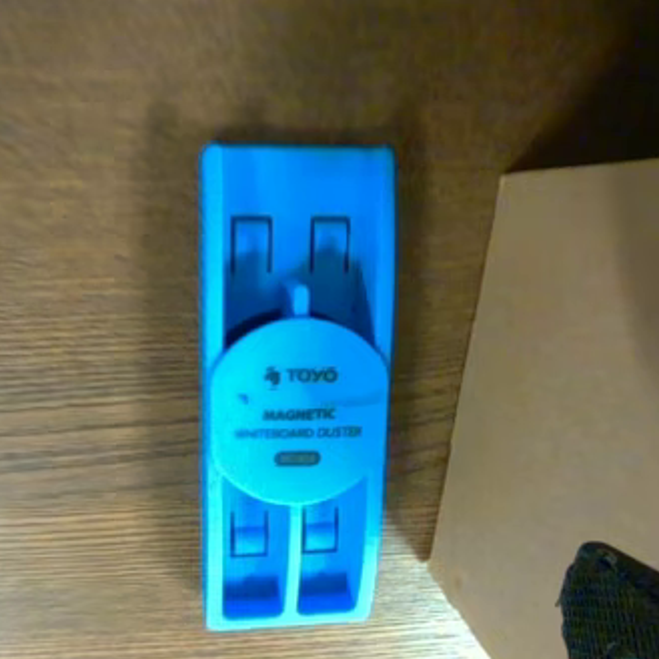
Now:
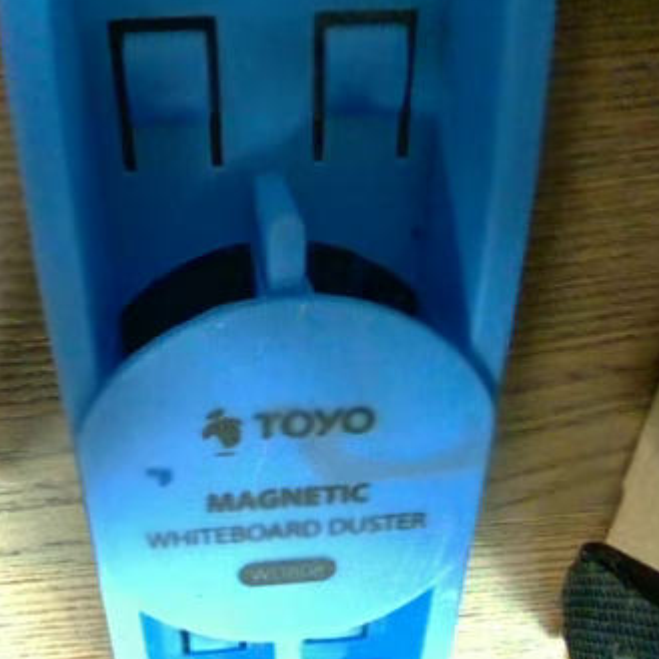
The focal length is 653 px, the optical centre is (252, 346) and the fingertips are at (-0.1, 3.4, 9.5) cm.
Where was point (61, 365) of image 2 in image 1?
[208, 343]
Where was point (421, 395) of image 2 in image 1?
[357, 364]
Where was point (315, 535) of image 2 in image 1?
[310, 436]
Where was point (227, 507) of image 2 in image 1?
[271, 418]
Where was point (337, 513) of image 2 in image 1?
[321, 425]
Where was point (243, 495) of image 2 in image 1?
[279, 412]
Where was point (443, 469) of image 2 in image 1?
[369, 404]
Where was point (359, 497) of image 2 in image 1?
[331, 416]
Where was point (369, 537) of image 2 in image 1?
[335, 440]
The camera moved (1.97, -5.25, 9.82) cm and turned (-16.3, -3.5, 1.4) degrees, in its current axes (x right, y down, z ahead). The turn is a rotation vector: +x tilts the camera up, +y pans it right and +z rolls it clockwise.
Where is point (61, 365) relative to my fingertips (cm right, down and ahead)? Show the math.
Same point in image 1: (208, 343)
Lens distortion: small
Corrected for the turn = (208, 343) rotated by (16.3, 3.5, -1.4) degrees = (245, 153)
Parallax in y = 153 - 365 = -212 px
Pixels from centre = 153 - 346 = -193 px
Depth = (focal length * move down - pixels from centre * move ahead) / parallax = (653 * (-5.25) - (-193) * 9.82) / (-212) = (-3428.25 - (-1895.26)) / (-212) = -1532.99 / (-212) = 7.2 cm
Right of the camera = (x - centre x) * depth / focal length = (61 - 252) * 7.2 / 653 = -2.1 cm
Down from the camera = (y - centre y) * depth / focal length = (365 - 346) * 7.2 / 653 = 0.2 cm
From the fingertips = (right, down, depth) - fingertips = (-2.1, 0.2, 7.2) - (-0.1, 3.4, 9.5) = (-2.0, -3.2, -2.3) cm
Would closing now pinch that exact spot? no
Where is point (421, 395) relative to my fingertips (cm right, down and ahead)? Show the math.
Same point in image 1: (357, 364)
Lens distortion: small
Corrected for the turn = (357, 364) rotated by (16.3, 3.5, -1.4) degrees = (401, 170)
Parallax in y = 170 - 395 = -225 px
Pixels from centre = 170 - 346 = -176 px
Depth = (focal length * move down - pixels from centre * move ahead) / parallax = (653 * (-5.25) - (-176) * 9.82) / (-225) = (-3428.25 - (-1728.32)) / (-225) = -1699.93 / (-225) = 7.6 cm
Right of the camera = (x - centre x) * depth / focal length = (421 - 252) * 7.6 / 653 = 2.0 cm
Down from the camera = (y - centre y) * depth / focal length = (395 - 346) * 7.6 / 653 = 0.6 cm
From the fingertips = (right, down, depth) - fingertips = (2.0, 0.6, 7.6) - (-0.1, 3.4, 9.5) = (2.1, -2.8, -1.9) cm
Would closing now pinch that exact spot? no
